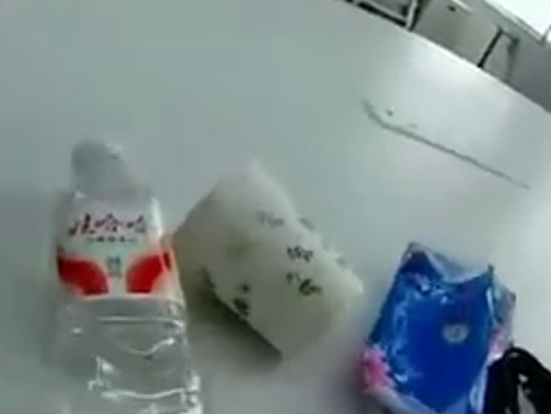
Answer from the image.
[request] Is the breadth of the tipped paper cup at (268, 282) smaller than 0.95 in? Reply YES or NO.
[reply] NO
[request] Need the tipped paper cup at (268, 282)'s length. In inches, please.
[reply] 3 in
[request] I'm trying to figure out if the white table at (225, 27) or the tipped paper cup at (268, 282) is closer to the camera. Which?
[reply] The tipped paper cup
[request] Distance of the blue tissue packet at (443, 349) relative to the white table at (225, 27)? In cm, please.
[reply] 46 cm
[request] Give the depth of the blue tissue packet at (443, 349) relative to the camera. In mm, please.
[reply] 234 mm
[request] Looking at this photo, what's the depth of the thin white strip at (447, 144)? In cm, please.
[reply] 52 cm
